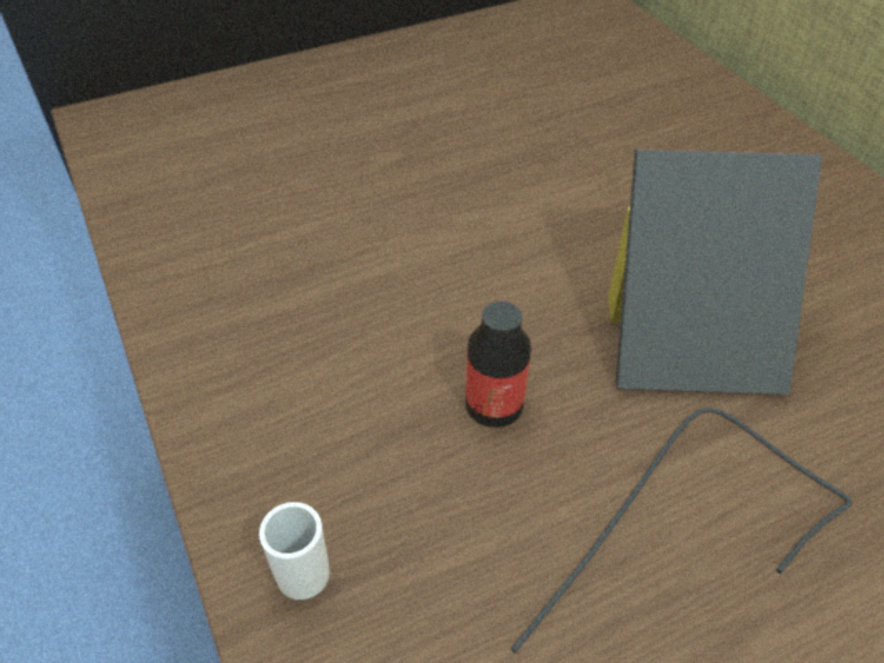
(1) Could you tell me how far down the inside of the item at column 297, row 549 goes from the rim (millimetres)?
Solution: Around 63 mm.
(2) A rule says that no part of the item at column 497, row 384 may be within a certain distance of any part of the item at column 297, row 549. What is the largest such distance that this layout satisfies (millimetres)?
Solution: Around 165 mm.
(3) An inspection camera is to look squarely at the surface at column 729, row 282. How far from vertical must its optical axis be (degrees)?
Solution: Around 56°.
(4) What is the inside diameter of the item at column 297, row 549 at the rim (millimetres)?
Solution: Around 35 mm.
